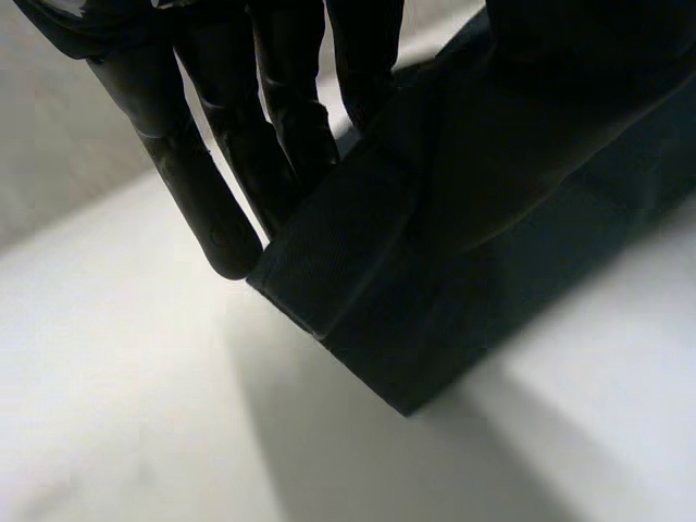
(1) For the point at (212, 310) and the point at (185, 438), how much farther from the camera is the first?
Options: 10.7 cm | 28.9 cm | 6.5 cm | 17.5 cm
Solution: 6.5 cm
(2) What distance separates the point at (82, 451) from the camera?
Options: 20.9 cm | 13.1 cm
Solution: 20.9 cm
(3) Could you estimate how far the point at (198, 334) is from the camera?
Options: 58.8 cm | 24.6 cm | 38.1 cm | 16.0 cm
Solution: 24.6 cm
